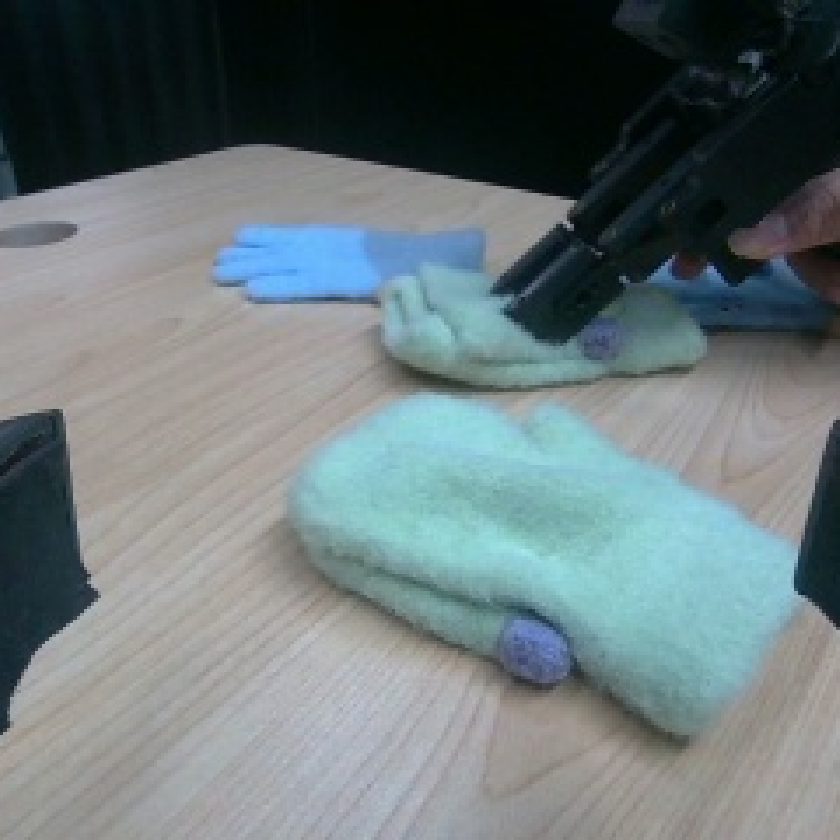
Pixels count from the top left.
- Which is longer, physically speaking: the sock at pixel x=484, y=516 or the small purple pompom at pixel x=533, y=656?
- the sock
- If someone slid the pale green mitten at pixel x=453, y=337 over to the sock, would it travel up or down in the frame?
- down
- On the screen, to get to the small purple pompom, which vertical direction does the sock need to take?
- down
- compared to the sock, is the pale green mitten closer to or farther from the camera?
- farther
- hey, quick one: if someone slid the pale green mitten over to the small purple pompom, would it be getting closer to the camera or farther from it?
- closer
